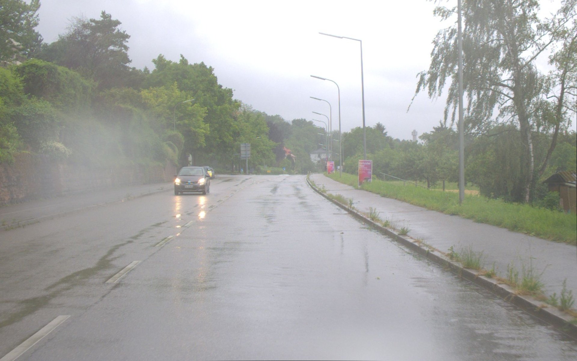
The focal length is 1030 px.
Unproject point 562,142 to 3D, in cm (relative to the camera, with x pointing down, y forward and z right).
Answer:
(-166, 4970, 1329)

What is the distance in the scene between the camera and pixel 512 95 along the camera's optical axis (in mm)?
50145

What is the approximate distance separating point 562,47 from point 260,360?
1822 inches

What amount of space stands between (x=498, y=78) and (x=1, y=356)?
41.9 meters

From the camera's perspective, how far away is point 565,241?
57.0ft

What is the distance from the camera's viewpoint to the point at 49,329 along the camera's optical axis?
9.61m

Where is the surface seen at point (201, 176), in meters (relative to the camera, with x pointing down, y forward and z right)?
(-0.01, 55.59, -4.61)

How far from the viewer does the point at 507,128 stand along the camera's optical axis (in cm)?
4803

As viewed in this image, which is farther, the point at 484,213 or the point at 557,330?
the point at 484,213

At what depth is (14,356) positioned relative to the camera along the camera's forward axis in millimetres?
8081

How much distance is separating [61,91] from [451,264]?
3934 cm

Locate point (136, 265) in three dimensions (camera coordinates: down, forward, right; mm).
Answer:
(1328, 15551, -2272)

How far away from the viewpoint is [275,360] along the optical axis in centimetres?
799

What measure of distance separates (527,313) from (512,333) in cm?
163

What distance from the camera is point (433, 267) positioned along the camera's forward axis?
15.3 meters

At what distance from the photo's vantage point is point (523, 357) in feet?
26.1

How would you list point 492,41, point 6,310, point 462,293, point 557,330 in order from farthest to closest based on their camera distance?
point 492,41 → point 462,293 → point 6,310 → point 557,330

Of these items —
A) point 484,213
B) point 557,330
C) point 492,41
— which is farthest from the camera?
point 492,41

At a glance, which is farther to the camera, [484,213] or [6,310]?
[484,213]

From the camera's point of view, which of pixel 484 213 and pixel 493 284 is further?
pixel 484 213

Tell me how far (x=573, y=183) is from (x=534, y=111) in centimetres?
438

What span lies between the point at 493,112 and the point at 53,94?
21.7m

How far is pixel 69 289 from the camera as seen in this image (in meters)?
12.6
